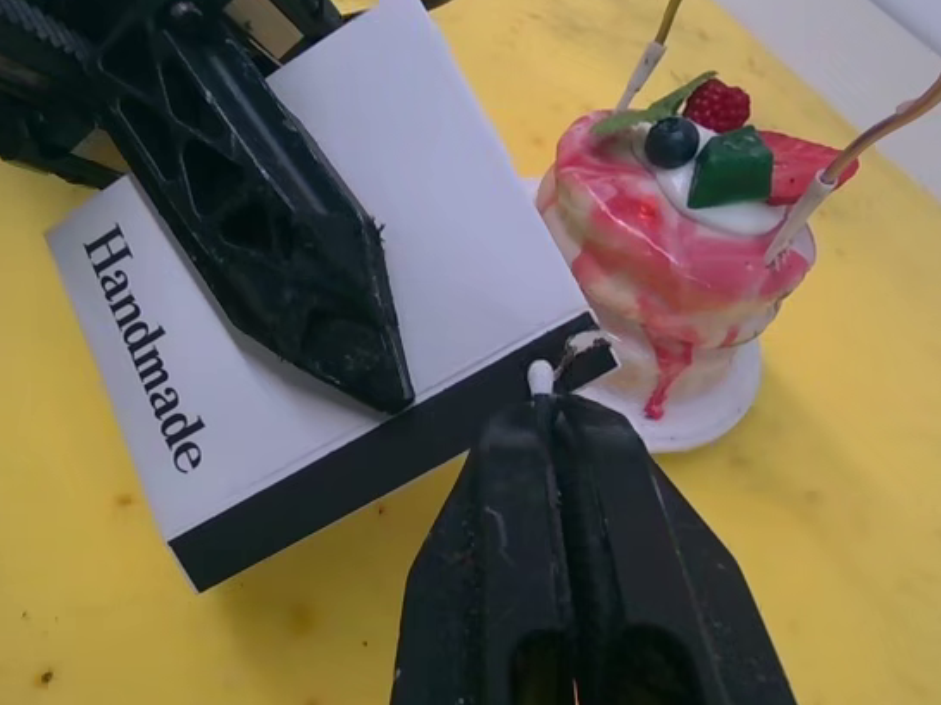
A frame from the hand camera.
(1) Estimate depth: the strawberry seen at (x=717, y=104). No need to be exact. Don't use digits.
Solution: nineteen centimetres
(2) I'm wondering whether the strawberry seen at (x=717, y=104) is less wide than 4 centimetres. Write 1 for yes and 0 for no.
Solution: 1
